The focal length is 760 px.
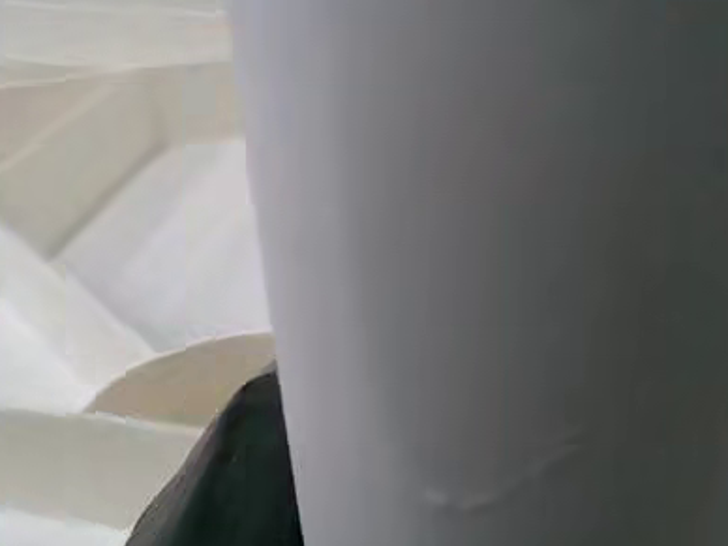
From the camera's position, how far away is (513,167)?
0.049 metres

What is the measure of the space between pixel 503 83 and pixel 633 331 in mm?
19

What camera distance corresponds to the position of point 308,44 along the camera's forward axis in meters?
0.051

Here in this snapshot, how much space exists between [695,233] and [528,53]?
1.6 centimetres

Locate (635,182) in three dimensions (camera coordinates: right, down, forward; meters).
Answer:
(0.017, -0.006, 0.048)

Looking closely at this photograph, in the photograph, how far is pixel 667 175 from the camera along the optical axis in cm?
4.7

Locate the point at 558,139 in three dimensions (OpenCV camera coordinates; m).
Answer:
(0.012, -0.008, 0.047)

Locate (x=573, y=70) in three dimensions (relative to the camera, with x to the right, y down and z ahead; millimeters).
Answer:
(13, -12, 46)

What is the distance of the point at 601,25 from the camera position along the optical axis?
44 millimetres

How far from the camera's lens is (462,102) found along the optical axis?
4.8 cm

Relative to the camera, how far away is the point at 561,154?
48 millimetres

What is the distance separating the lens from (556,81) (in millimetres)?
46

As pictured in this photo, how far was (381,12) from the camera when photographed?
4.7cm

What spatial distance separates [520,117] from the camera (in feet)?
0.155
